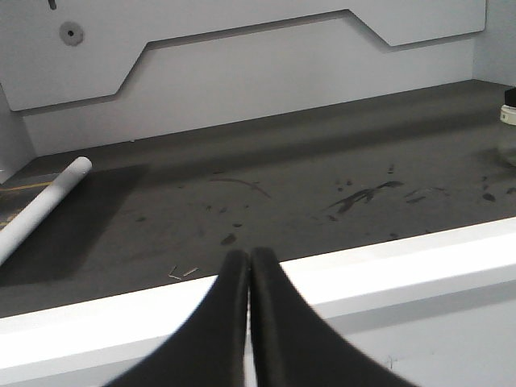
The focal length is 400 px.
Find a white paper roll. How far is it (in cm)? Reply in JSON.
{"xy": [44, 205], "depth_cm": 63.7}
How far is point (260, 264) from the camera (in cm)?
10.3
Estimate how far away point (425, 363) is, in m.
0.41
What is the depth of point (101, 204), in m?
0.68
